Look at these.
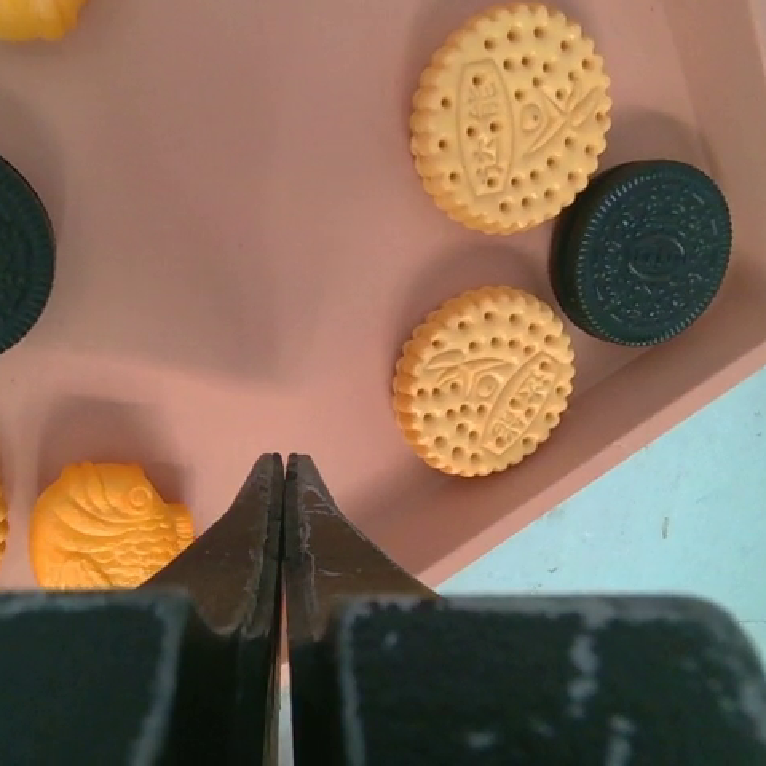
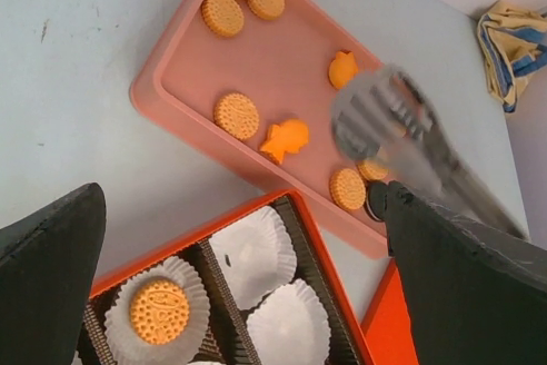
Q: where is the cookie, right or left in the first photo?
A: right
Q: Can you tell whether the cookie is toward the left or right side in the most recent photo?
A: left
